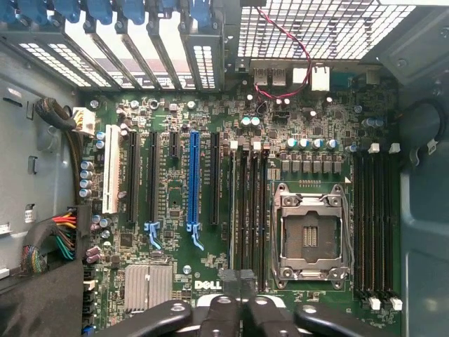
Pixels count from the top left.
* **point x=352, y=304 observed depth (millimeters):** 272
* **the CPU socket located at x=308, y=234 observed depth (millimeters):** 274
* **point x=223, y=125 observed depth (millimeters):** 283
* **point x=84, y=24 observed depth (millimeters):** 176
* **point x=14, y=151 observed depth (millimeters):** 203
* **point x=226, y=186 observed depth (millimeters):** 280
